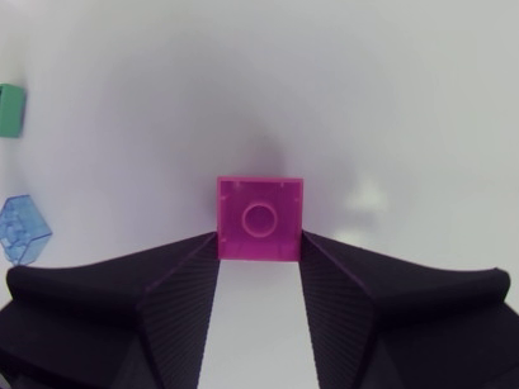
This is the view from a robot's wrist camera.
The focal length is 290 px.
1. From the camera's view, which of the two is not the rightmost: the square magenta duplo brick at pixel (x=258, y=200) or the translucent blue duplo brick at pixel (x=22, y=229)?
The translucent blue duplo brick.
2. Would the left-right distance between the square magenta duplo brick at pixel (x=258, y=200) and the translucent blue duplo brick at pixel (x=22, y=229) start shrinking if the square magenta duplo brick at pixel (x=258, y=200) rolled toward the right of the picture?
No.
